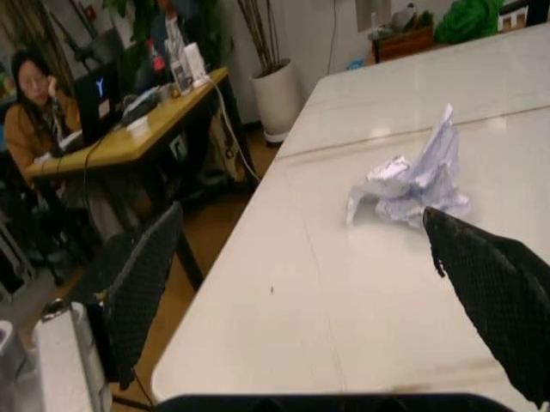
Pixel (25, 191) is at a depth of 162 cm.
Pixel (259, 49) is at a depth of 231 cm.
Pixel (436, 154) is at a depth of 33 cm.
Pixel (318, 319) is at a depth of 31 cm.
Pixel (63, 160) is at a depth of 140 cm.
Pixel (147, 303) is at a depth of 9 cm.
